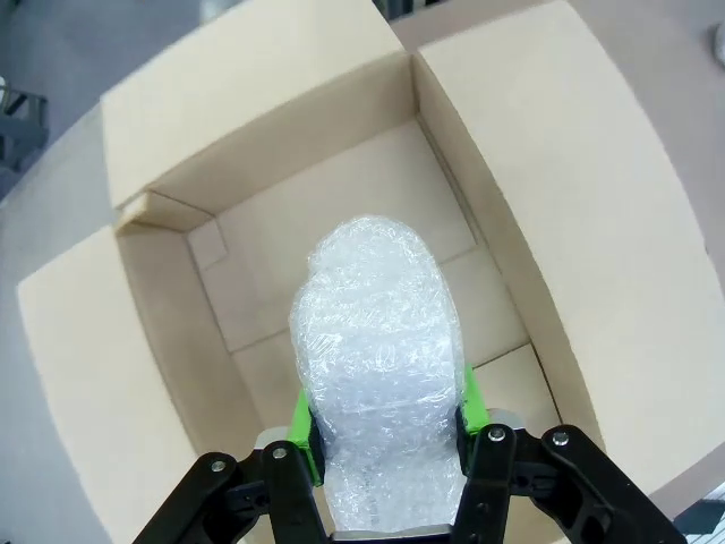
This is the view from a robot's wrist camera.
Find the depth of the spot at (x=350, y=425).
a) 199 mm
b) 124 mm
Answer: b
Camera-to-bubble-wrapped clock at pixel (x=374, y=329) range?
a) 121 mm
b) 61 mm
c) 31 mm
Answer: a
How far away does the spot at (x=161, y=447) sit from the point where this was shot?
a) 62 mm
b) 126 mm
c) 257 mm
Answer: c
What's the distance to the spot at (x=585, y=300) from the camera position?
a) 217 mm
b) 48 mm
c) 102 mm
Answer: a
Estimate how far from the lens the open cardboard box at pixel (x=339, y=203) is.
a) 171 mm
b) 702 mm
c) 346 mm
Answer: c
How far is it from the open cardboard box at pixel (x=339, y=203) over to the bubble-wrapped clock at pixel (x=374, y=329)?
a) 391 mm
b) 239 mm
Answer: b
how far is the spot at (x=350, y=425) from the spot at (x=666, y=82) in real life
a) 439 mm
b) 863 mm
c) 1699 mm
Answer: a
The spot at (x=42, y=476) — depth?
a) 1512 mm
b) 2736 mm
c) 4951 mm
d) 8960 mm
Answer: a
